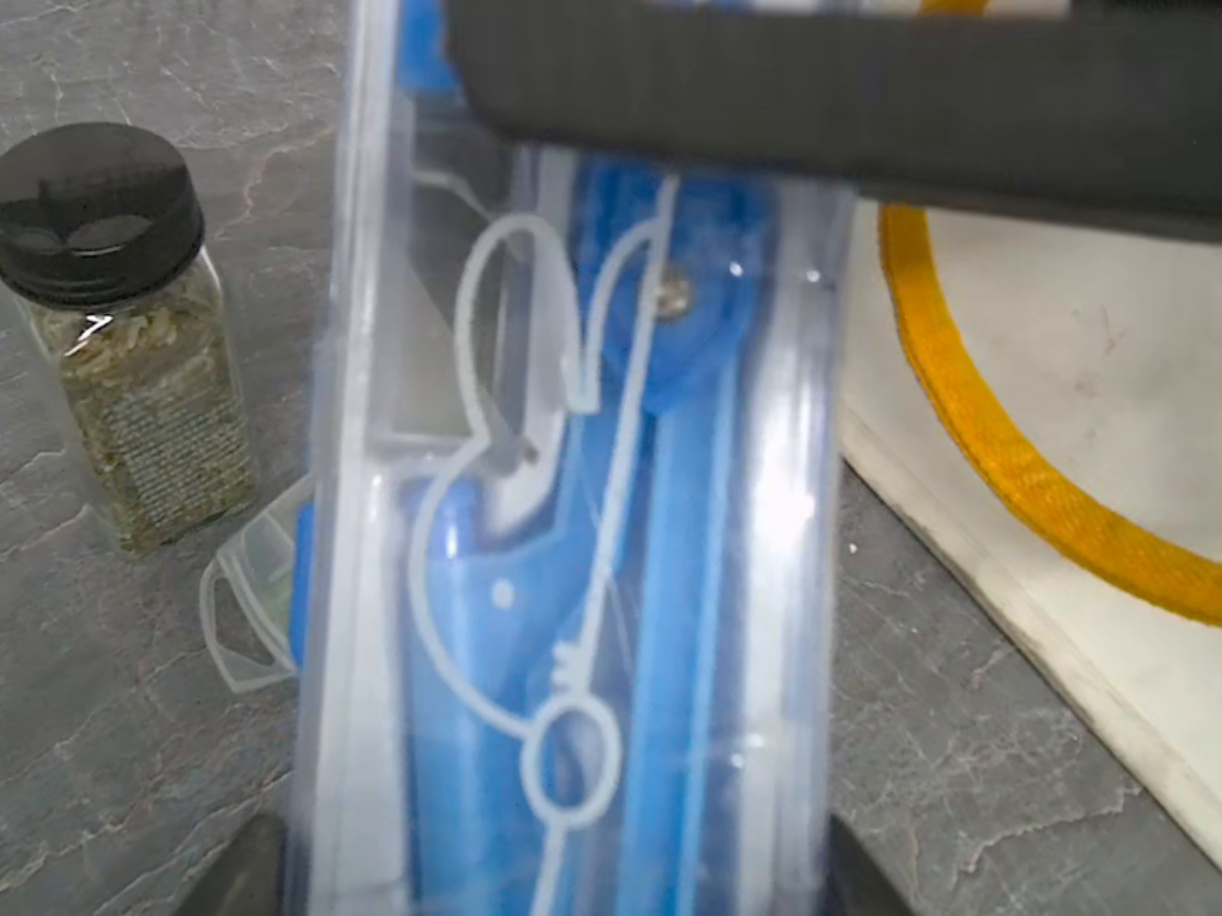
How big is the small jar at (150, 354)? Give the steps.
Actual size ≈ 10.7 cm
Opposite edges: (51, 128), (222, 516)
Apparent size = √((222 − 51)² + (516 − 128)²) = 424 px
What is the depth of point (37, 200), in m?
0.191
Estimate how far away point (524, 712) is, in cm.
8.4
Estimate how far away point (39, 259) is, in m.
0.184
